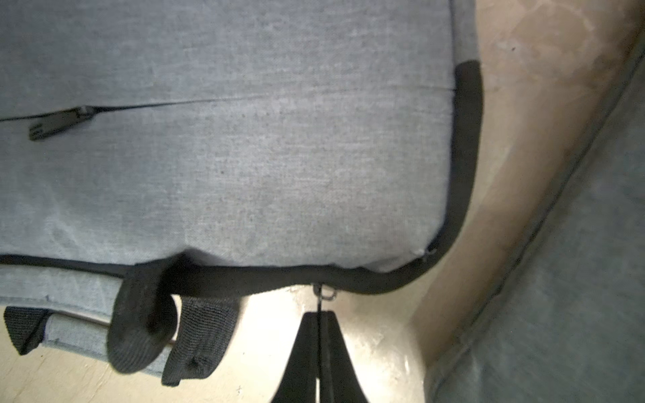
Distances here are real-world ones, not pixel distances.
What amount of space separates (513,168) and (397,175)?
2.72 inches

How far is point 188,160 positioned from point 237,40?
48 mm

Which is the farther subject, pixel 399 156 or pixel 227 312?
pixel 227 312

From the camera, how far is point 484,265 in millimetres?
112

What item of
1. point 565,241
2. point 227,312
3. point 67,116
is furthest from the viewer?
point 227,312

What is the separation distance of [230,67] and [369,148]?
62 mm

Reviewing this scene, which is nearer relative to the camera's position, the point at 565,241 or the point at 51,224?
the point at 565,241

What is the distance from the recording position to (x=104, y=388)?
0.15 metres

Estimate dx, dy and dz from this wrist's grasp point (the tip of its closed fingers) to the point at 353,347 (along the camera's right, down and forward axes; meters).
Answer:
(0.018, 0.024, 0.028)

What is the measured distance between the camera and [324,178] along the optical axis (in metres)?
0.09

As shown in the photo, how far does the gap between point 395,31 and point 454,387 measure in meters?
0.13

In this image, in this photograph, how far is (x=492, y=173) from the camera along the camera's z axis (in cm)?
11.1

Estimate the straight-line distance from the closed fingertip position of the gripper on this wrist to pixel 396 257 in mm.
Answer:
43

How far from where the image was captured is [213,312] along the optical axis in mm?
130

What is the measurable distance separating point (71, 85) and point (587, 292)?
0.22m

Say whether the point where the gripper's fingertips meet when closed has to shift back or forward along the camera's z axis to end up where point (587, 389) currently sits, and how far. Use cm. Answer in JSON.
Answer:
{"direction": "back", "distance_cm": 1.9}

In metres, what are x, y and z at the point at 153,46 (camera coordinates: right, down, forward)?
(-0.069, -0.060, 0.095)

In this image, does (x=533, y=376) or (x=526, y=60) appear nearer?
(x=533, y=376)

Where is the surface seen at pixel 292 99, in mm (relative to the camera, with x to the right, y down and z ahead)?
(-10, -36, 86)

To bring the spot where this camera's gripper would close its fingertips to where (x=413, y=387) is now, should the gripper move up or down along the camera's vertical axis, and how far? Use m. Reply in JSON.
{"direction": "down", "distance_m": 0.040}

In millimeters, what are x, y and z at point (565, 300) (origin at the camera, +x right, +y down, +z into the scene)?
(85, 32, 78)

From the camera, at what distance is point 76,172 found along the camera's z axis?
10.0 centimetres

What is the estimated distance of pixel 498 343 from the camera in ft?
0.28

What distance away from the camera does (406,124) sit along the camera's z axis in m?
0.08

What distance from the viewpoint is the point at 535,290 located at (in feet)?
0.27

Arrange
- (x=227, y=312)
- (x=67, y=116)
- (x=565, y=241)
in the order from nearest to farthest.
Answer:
(x=565, y=241)
(x=67, y=116)
(x=227, y=312)

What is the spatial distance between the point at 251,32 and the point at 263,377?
0.16 m
